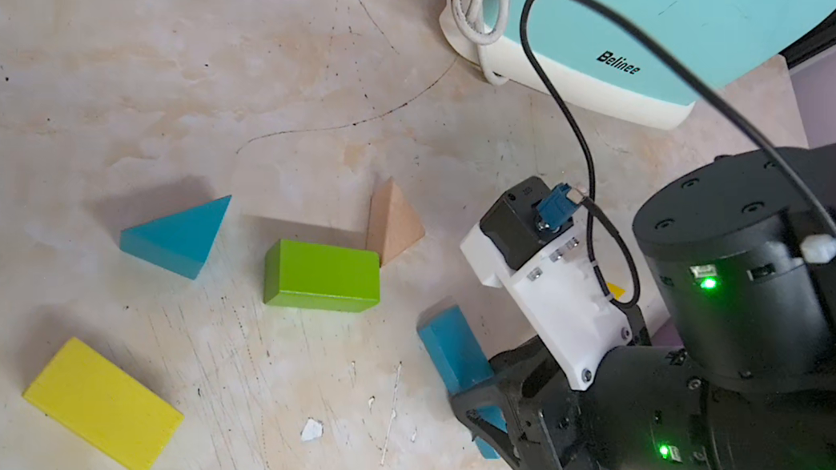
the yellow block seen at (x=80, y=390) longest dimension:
5.9 cm
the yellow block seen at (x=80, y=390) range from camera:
22.8 cm
